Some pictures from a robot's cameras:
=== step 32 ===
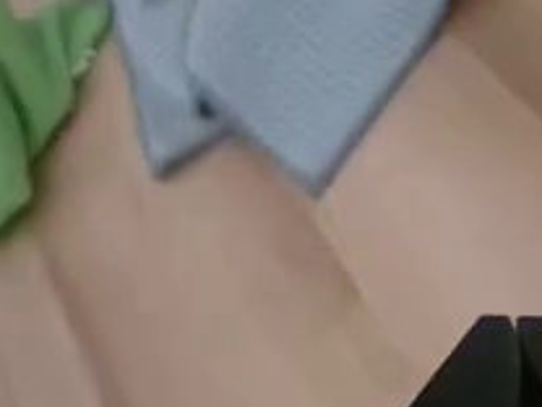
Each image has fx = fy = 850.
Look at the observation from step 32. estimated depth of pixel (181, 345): 42.6 centimeters
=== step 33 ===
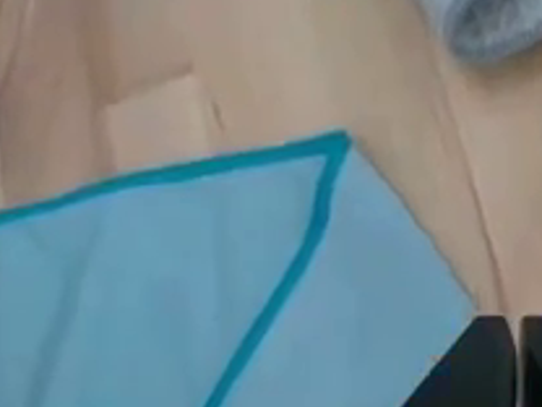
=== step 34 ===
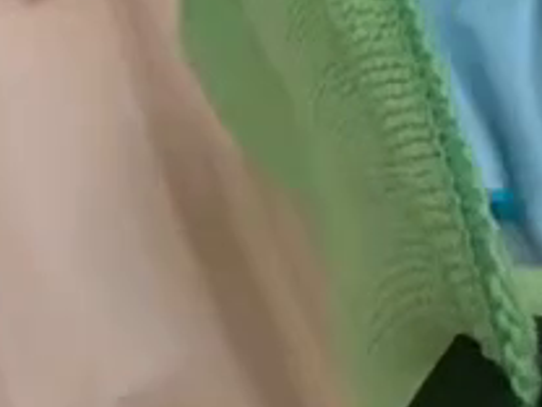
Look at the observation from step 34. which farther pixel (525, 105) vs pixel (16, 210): pixel (16, 210)
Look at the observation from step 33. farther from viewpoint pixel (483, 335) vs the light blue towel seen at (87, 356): the light blue towel seen at (87, 356)
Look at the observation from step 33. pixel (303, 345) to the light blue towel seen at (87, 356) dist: 8.6 centimeters
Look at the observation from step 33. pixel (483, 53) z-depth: 28.2 centimeters
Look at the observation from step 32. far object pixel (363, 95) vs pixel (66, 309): pixel (66, 309)
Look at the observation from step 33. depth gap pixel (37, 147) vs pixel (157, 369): 4.9 centimeters
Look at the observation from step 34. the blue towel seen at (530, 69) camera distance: 44.7 centimeters
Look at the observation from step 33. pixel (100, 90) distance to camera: 35.7 centimeters
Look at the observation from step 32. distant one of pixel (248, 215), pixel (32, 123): pixel (32, 123)
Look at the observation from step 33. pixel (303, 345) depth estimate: 29.1 centimeters
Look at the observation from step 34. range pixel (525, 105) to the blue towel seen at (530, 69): 2.2 centimeters
